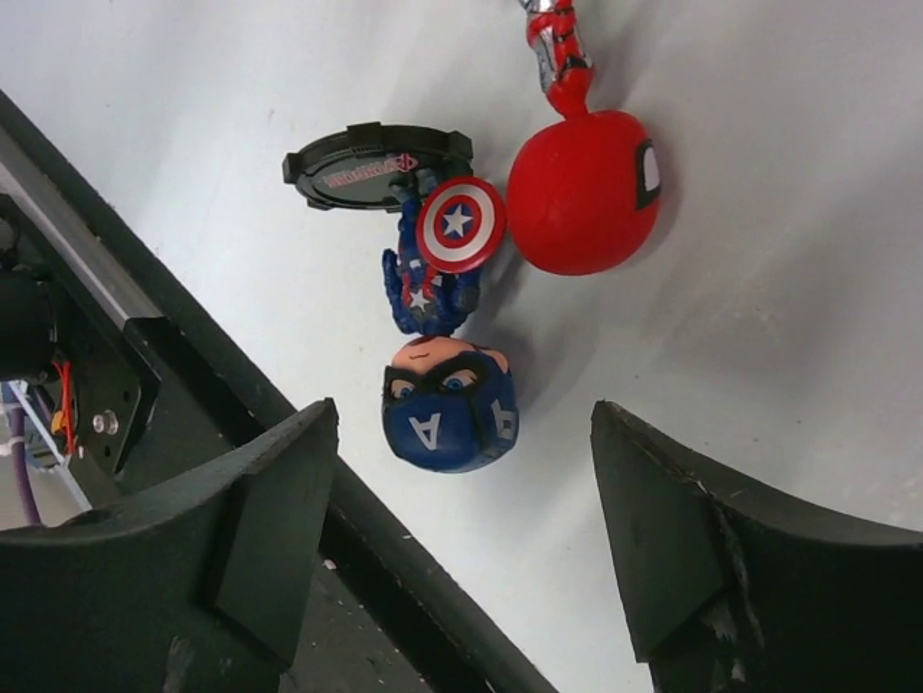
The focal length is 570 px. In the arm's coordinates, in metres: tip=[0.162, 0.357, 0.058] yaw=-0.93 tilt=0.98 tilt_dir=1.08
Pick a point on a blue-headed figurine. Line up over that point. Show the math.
Blue-headed figurine: at (440, 376)
Where the gripper would land: (475, 411)
Gap right in the picture ~ -0.010 m
Gap up in the picture ~ 0.010 m
Picture right, in the arm's axes = (cos(yaw), sin(yaw)) = (cos(-0.93), sin(-0.93)) = (0.598, -0.802)
Picture up, in the arm's axes = (-sin(yaw), cos(yaw)) = (0.802, 0.598)
Move = gap right * picture right + gap up * picture up = -0.010 * (0.598, -0.802) + 0.010 * (0.802, 0.598) = (0.002, 0.014) m
Target = tip + move = (0.162, 0.357) + (0.002, 0.014) = (0.164, 0.371) m
Distance to move = sqrt(0.002**2 + 0.014**2) = 0.014 m
Lined up to begin with (within 0.02 m)? 0.014 < 0.02, so yes
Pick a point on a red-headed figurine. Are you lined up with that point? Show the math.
Red-headed figurine: at (584, 188)
Where the gripper would land: (475, 411)
Gap right in the picture ~ 0.032 m
Gap up in the picture ~ 0.056 m
Picture right, in the arm's axes = (cos(yaw), sin(yaw)) = (cos(-0.93), sin(-0.93)) = (0.598, -0.802)
Picture up, in the arm's axes = (-sin(yaw), cos(yaw)) = (0.802, 0.598)
Move = gap right * picture right + gap up * picture up = 0.032 * (0.598, -0.802) + 0.056 * (0.802, 0.598) = (0.064, 0.008) m
Target = tip + move = (0.162, 0.357) + (0.064, 0.008) = (0.226, 0.365) m
Distance to move = sqrt(0.064**2 + 0.008**2) = 0.064 m
Lined up (within 0.02 m)? 0.064 >= 0.02, so no
